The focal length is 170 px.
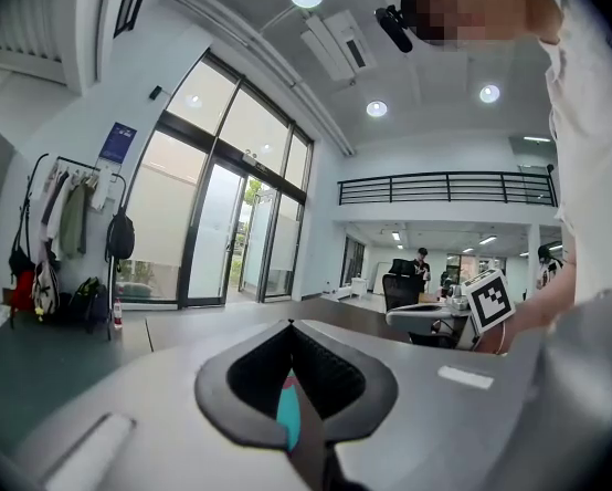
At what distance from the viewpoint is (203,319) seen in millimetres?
547

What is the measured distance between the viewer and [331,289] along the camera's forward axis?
501.6 centimetres

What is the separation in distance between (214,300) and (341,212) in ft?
13.102

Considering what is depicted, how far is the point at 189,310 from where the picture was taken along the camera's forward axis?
2.071 metres

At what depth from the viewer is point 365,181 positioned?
15.392 ft

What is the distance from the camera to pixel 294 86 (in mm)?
2741

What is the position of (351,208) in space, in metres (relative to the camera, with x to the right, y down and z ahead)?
(1.338, -1.069, 4.745)

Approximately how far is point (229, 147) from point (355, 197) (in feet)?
12.077

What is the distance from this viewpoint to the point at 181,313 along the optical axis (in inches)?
75.94

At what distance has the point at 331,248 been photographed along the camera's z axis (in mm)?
5017

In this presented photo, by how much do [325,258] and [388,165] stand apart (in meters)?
3.258

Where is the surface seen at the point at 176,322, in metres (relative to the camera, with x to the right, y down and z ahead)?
(-0.437, 0.269, 0.450)

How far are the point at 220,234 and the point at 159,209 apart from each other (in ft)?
3.269

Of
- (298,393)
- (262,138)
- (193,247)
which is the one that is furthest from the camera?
(262,138)

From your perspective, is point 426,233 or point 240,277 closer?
point 240,277

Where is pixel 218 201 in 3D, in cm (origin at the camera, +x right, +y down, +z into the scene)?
(-138.9, -69.4, 239.8)

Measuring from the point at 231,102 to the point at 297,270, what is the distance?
12.385 ft

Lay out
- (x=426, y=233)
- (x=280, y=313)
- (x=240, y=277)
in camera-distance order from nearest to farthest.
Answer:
(x=280, y=313), (x=240, y=277), (x=426, y=233)

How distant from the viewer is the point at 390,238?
5.752 metres

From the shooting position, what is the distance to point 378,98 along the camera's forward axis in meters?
3.331

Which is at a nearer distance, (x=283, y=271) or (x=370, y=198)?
(x=283, y=271)

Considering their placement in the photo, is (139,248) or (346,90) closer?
(139,248)

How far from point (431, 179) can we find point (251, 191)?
4452 mm
